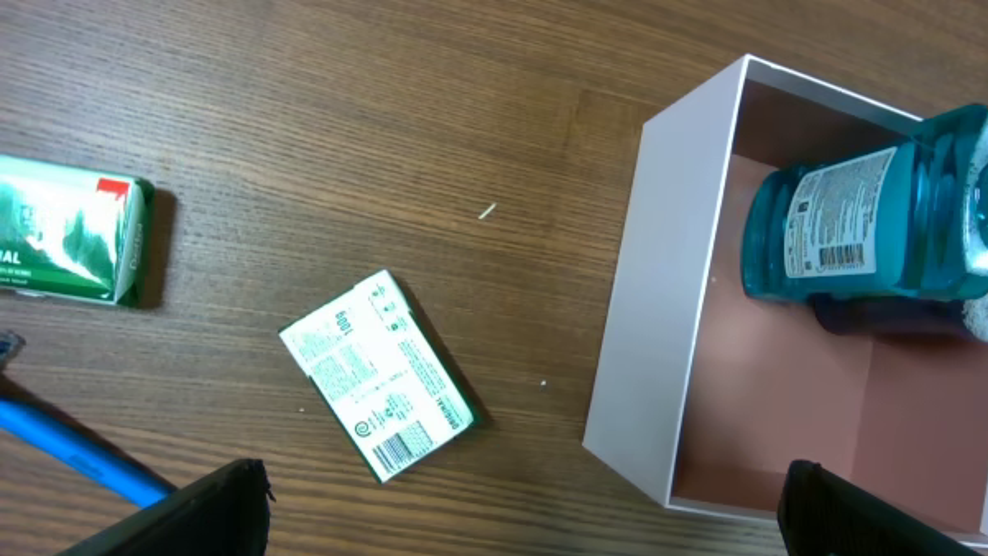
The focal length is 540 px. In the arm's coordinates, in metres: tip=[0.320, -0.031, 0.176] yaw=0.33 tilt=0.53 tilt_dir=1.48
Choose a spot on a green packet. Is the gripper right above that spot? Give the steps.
Green packet: at (74, 211)
Going straight down, the gripper lands at: (444, 376)
Offset right in the picture ≈ -0.153 m
Offset up in the picture ≈ 0.071 m
Picture right, in the arm's axes = (cos(yaw), sin(yaw)) = (cos(0.33), sin(0.33)) = (0.946, 0.324)
Picture up, in the arm's axes = (-sin(yaw), cos(yaw)) = (-0.324, 0.946)
Move = offset right × picture right + offset up × picture up = -0.153 × (0.946, 0.324) + 0.071 × (-0.324, 0.946) = (-0.168, 0.018) m
Target = tip + move = (0.320, -0.031) + (-0.168, 0.018) = (0.152, -0.013) m
Distance to move = √((-0.168)² + 0.018²) = 0.169 m
Lined up (within 0.02 m)? 0.169 ≥ 0.02, so no
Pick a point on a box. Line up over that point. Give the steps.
Box: at (735, 392)
Going straight down, the gripper lands at: (444, 376)
Offset right in the picture ≈ 0.177 m
Offset up in the picture ≈ -0.016 m
Picture right, in the arm's axes = (cos(yaw), sin(yaw)) = (cos(0.33), sin(0.33)) = (0.946, 0.324)
Picture up, in the arm's axes = (-sin(yaw), cos(yaw)) = (-0.324, 0.946)
Move = offset right × picture right + offset up × picture up = 0.177 × (0.946, 0.324) + (-0.016) × (-0.324, 0.946) = (0.173, 0.042) m
Target = tip + move = (0.320, -0.031) + (0.173, 0.042) = (0.493, 0.011) m
Distance to move = √(0.173² + 0.042²) = 0.178 m
Lined up to begin with (within 0.02 m)? 0.178 ≥ 0.02, so no
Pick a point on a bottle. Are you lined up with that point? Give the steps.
Bottle: at (896, 222)
Going straight down, the gripper lands at: (444, 376)
Offset right in the picture ≈ 0.181 m
Offset up in the picture ≈ 0.070 m
Picture right, in the arm's axes = (cos(yaw), sin(yaw)) = (cos(0.33), sin(0.33)) = (0.946, 0.324)
Picture up, in the arm's axes = (-sin(yaw), cos(yaw)) = (-0.324, 0.946)
Move = offset right × picture right + offset up × picture up = 0.181 × (0.946, 0.324) + 0.070 × (-0.324, 0.946) = (0.149, 0.125) m
Target = tip + move = (0.320, -0.031) + (0.149, 0.125) = (0.469, 0.094) m
Distance to move = √(0.149² + 0.125²) = 0.194 m
Lined up (within 0.02 m)? 0.194 ≥ 0.02, so no
